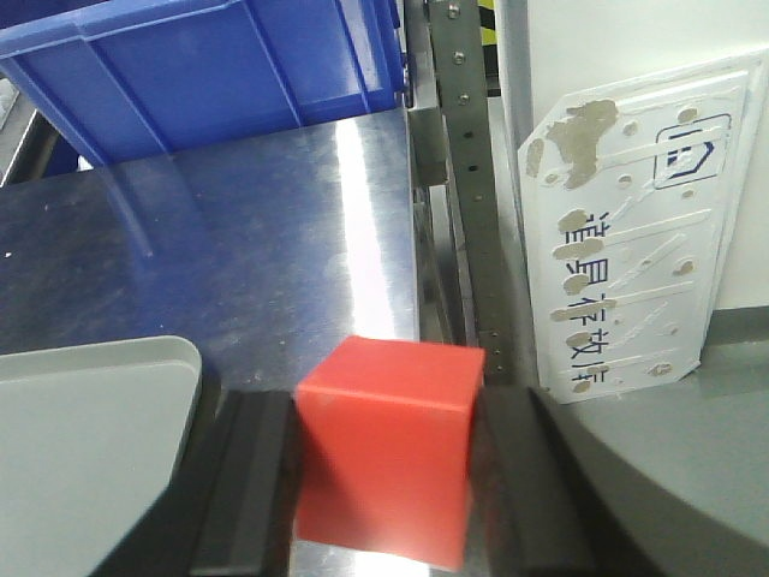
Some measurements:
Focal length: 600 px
Q1. Please identify which of the red block and the worn white sign is nearest the camera.
[A] the red block
[B] the worn white sign
A1. [A] the red block

Q2. the red block how wide
[A] 1.7 in
[B] 1.2 in
A2. [B] 1.2 in

Q3. How wide does the worn white sign measure?
[A] 12.0 in
[B] 44.4 in
[C] 23.0 in
A3. [A] 12.0 in

